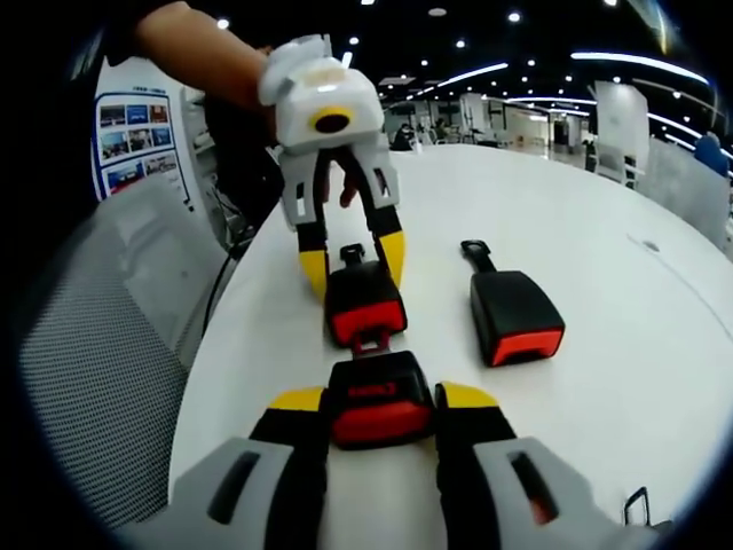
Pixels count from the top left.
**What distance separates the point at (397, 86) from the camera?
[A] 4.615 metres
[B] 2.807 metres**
A

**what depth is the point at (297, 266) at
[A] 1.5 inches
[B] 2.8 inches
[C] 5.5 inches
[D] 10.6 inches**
D

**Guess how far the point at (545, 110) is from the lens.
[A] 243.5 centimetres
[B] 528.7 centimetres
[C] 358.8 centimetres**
C

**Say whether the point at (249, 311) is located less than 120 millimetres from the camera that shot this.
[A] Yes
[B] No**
B

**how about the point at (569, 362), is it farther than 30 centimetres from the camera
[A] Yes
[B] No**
B

